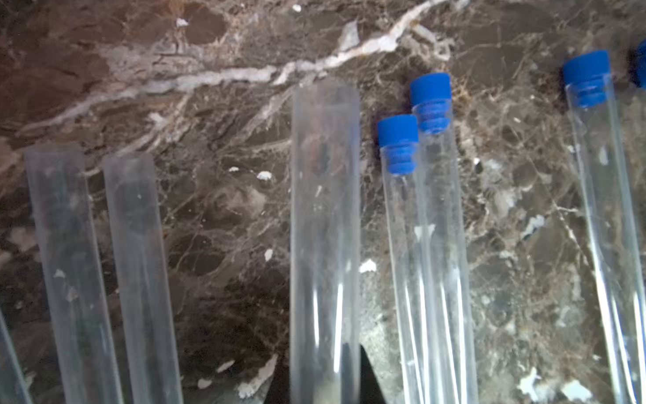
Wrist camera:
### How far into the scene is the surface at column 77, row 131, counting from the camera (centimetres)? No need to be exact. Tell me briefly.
The surface at column 77, row 131 appears at a camera distance of 11 cm.

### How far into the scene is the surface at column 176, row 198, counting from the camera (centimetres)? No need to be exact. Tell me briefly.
The surface at column 176, row 198 appears at a camera distance of 11 cm.

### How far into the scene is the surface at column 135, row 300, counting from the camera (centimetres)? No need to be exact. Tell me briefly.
The surface at column 135, row 300 appears at a camera distance of 11 cm.

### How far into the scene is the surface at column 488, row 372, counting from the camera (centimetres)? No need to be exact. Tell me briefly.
The surface at column 488, row 372 appears at a camera distance of 13 cm.

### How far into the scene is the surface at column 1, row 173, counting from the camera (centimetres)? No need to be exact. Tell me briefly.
The surface at column 1, row 173 appears at a camera distance of 10 cm.

